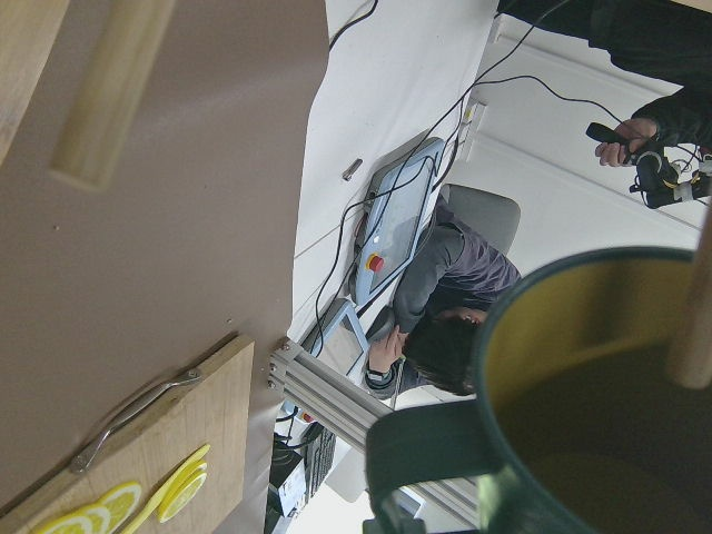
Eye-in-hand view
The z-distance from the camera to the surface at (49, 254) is 27.2 centimeters.
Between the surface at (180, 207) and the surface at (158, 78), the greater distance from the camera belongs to the surface at (180, 207).
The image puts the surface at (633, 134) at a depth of 104.8 centimeters.
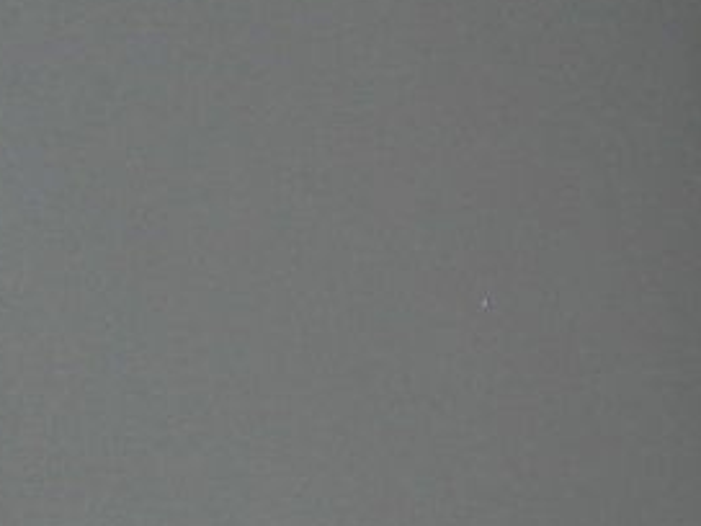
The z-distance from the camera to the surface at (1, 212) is 41.4 centimeters.
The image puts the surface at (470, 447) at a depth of 38.1 centimeters.
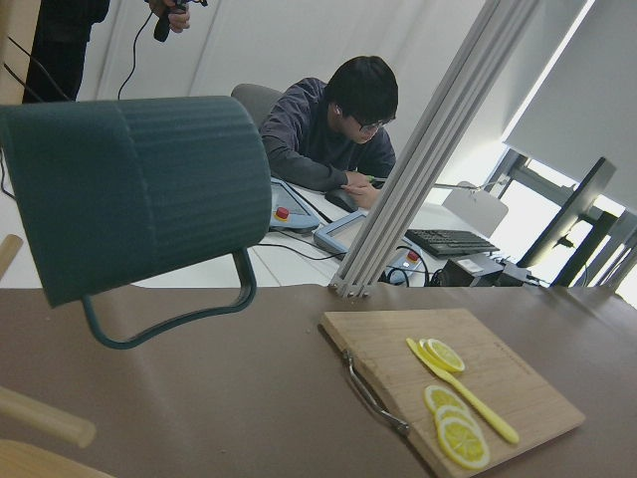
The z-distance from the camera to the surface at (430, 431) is 47.8 centimeters.
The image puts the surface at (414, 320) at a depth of 68.2 centimeters.
